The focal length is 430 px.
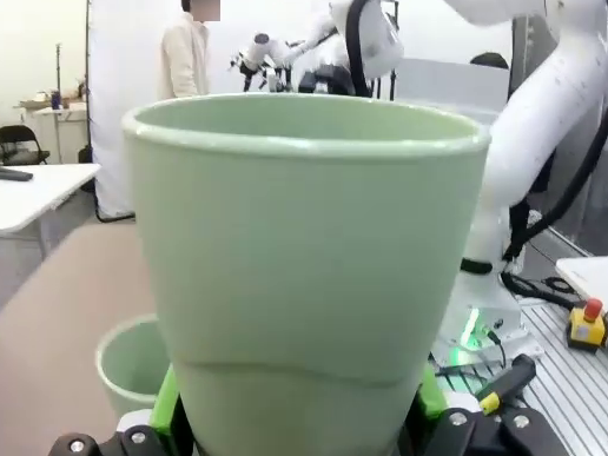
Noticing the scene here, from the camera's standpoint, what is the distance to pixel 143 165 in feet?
0.214

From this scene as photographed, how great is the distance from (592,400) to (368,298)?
79.0cm

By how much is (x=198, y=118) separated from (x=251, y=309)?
56 mm

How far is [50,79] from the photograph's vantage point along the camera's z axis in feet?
13.348

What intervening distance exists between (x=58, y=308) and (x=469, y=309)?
26.94 inches

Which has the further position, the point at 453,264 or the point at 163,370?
the point at 163,370

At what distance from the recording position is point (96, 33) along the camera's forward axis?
8.596ft

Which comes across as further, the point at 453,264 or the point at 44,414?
the point at 44,414

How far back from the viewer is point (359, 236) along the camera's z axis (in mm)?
62

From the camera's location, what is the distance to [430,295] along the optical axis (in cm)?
7.5

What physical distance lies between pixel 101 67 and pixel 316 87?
2.746 metres

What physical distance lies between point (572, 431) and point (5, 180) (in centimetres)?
161.3

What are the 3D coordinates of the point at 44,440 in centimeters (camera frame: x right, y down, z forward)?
(-26.4, 21.7, 34.0)

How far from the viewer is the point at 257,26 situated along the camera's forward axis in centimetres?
301.7

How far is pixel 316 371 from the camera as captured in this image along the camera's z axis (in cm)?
7.4

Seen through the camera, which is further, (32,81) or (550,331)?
(32,81)

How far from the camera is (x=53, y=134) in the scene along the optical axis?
3.261m

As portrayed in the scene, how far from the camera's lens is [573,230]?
3.292m

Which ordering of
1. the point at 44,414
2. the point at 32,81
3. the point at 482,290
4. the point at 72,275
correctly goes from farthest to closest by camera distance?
1. the point at 32,81
2. the point at 482,290
3. the point at 72,275
4. the point at 44,414

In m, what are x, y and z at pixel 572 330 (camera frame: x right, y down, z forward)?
(0.552, 0.212, 0.743)

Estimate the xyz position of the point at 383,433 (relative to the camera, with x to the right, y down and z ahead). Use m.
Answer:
(0.019, 0.048, 0.091)

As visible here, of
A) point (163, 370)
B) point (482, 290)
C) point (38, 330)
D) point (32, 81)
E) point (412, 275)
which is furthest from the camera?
point (32, 81)

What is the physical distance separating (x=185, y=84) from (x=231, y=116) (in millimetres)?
2009
